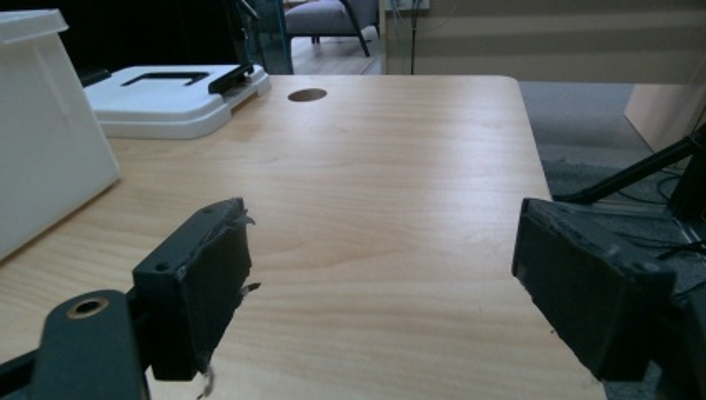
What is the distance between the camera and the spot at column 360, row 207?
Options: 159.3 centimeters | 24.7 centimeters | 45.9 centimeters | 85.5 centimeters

24.7 centimeters

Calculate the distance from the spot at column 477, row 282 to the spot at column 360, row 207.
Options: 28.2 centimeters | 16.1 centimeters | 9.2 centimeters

9.2 centimeters

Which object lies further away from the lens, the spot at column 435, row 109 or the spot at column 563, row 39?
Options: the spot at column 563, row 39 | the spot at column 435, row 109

the spot at column 563, row 39

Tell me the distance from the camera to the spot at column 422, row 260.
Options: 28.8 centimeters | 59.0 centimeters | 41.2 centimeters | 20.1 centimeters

20.1 centimeters

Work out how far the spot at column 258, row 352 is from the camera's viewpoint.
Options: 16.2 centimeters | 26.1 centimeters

16.2 centimeters

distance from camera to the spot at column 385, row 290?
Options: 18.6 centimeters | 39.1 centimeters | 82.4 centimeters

18.6 centimeters

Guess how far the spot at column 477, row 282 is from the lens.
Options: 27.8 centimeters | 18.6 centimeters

18.6 centimeters

